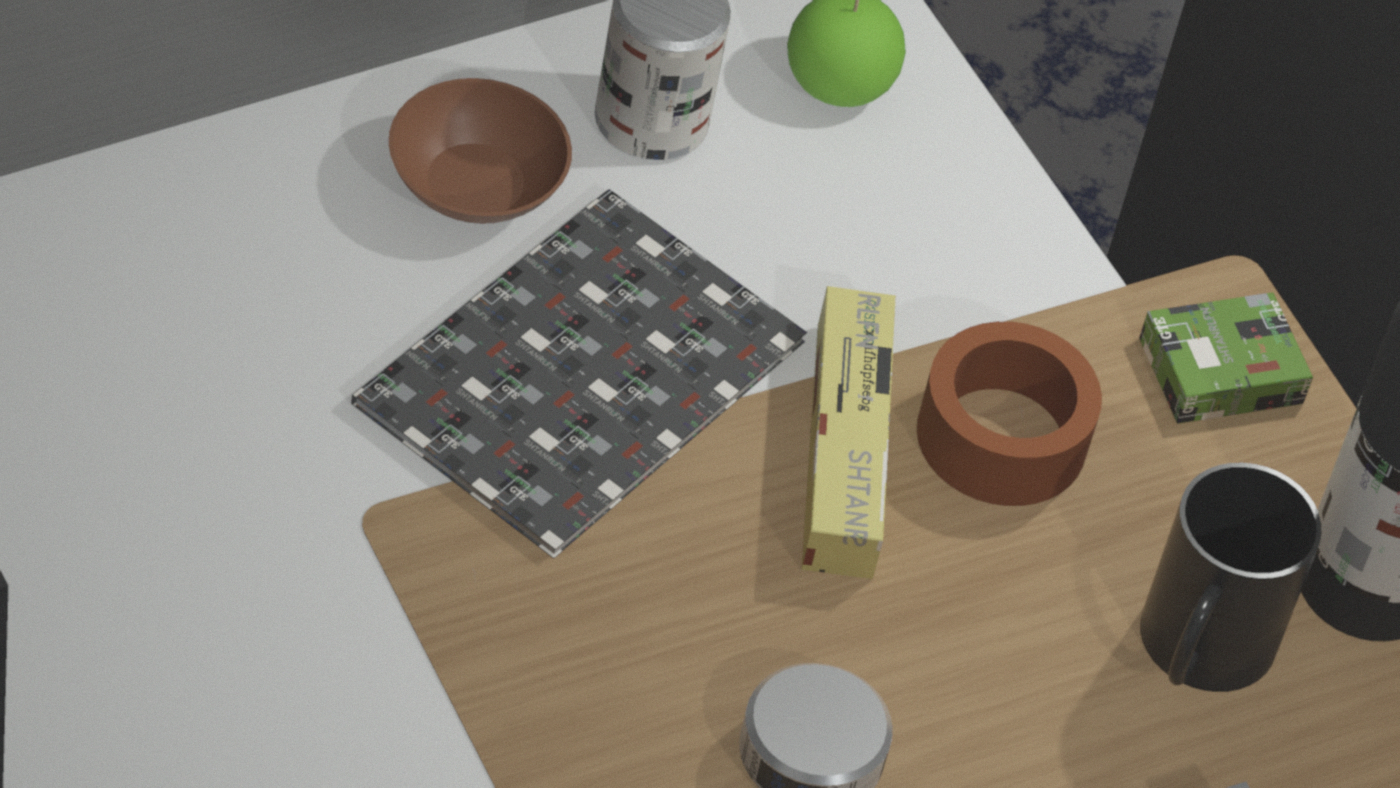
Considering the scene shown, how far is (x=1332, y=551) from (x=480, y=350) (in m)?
0.527

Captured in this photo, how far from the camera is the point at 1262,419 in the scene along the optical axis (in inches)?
113.34

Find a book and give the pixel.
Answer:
(579, 371)

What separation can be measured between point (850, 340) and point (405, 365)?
0.271 meters

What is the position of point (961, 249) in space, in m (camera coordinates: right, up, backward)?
(0.166, 0.091, -2.936)

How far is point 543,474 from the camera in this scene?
276.5 centimetres

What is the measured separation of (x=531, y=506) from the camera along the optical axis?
9.018 ft

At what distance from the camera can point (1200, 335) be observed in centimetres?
287.8

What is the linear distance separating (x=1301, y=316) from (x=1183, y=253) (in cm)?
15.6

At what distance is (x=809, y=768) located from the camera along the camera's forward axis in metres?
2.626

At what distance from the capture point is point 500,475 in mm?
2760

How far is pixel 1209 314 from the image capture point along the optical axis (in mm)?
2890

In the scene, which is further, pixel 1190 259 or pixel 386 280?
pixel 1190 259

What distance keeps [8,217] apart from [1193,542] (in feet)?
2.485

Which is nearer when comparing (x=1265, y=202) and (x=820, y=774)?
(x=820, y=774)

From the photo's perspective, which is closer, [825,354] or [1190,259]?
[825,354]

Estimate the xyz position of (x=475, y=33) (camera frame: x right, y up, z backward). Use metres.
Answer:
(-0.145, 0.232, -2.991)

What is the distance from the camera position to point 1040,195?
2.974 m
